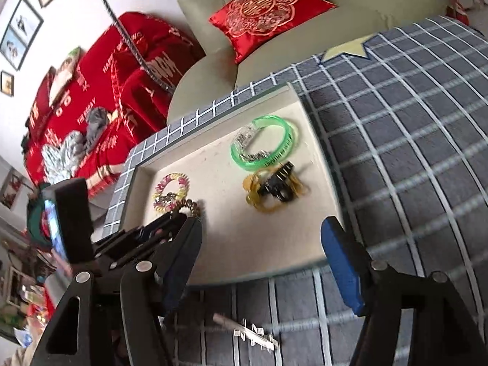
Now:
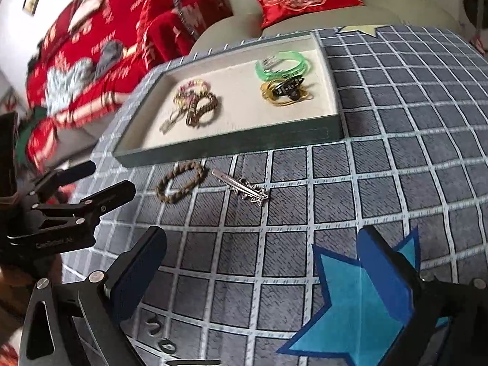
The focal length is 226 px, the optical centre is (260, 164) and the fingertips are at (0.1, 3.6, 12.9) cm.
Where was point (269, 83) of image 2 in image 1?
[252, 176]
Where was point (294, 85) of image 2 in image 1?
[282, 177]
